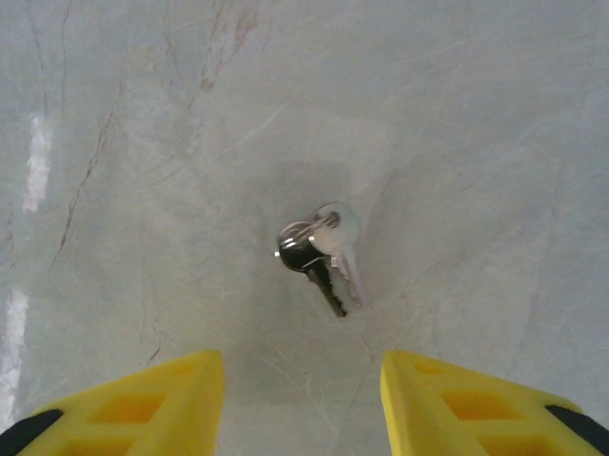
Query: Suppose you drive the end effector forward by 40 millimetres. Would you still come up short of the key at (325, 249)? Write 1 for yes and 0 for no.
Result: 0
Query: How much do the fingers need to go left or right to get in line with the key at (325, 249)? Roughly is fine.
Result: Right: 7 millimetres
Query: Does the robot need to move its hand up or down, as its camera sees things, to point at the key at (325, 249)?
Result: Up
